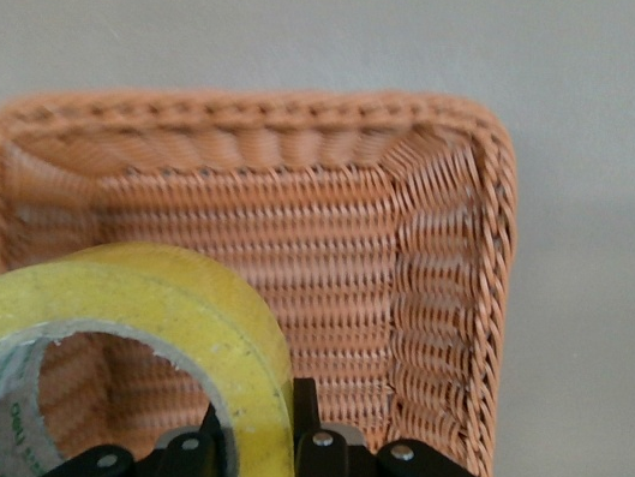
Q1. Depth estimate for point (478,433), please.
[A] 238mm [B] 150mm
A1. A

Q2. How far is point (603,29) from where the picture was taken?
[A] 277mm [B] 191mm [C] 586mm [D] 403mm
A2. A

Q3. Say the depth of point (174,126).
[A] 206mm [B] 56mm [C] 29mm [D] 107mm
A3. A

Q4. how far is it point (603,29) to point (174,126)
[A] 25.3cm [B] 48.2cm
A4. A

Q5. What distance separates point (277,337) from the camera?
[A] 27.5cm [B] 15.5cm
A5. B

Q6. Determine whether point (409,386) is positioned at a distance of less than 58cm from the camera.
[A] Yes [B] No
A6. A

